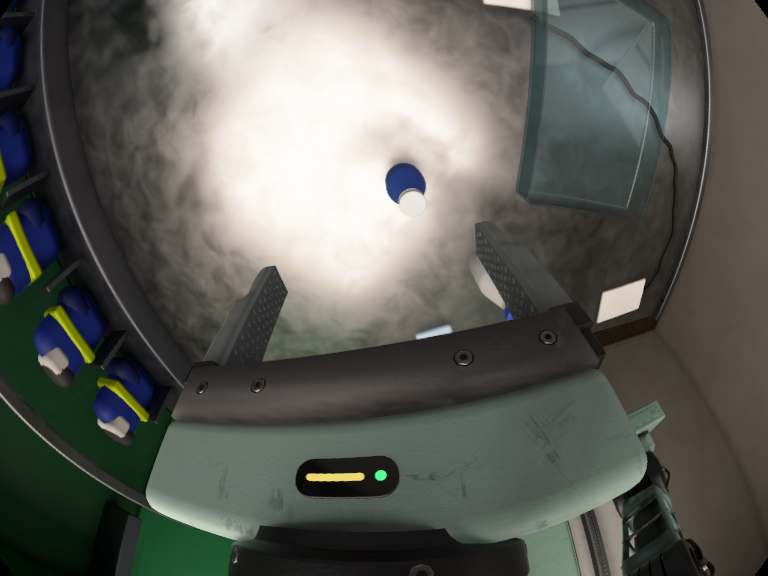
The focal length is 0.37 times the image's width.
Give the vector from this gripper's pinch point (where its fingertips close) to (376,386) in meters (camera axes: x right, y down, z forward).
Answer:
(0.003, 0.037, -0.094)

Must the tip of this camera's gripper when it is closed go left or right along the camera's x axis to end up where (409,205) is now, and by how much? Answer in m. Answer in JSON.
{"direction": "right", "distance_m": 0.030}

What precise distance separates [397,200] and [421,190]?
2.9 cm

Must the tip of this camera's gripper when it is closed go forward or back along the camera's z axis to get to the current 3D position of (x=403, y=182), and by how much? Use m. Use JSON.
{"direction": "forward", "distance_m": 0.145}

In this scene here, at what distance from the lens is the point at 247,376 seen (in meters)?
0.067

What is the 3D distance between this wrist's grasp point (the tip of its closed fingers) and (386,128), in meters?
0.255

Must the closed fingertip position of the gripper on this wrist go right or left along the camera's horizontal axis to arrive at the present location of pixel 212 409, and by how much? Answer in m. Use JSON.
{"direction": "left", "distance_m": 0.039}

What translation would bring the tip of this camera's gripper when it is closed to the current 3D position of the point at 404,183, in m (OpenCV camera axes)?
(0.027, -0.099, 0.143)

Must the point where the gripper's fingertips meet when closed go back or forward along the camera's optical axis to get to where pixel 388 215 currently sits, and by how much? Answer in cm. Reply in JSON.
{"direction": "forward", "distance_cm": 24.2}

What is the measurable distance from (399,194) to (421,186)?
31 millimetres

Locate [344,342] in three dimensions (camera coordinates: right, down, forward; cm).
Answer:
(-7.6, 10.5, 53.6)

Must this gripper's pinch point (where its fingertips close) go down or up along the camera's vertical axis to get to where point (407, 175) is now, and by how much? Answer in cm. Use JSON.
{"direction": "up", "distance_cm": 11.3}

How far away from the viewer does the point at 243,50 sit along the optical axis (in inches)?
9.60

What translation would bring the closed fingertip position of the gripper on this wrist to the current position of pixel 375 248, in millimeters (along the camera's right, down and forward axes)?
(-8, -44, 272)

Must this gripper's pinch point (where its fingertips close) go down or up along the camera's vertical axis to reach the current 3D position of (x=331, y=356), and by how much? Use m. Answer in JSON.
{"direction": "down", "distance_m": 0.033}

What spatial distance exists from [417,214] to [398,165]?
10.0 centimetres

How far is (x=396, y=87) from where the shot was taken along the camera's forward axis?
0.957 feet

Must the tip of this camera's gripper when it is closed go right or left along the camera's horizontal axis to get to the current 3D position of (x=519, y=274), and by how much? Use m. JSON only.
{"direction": "right", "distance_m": 0.056}

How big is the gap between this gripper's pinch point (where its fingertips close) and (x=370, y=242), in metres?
0.271

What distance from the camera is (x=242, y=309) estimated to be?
0.119m
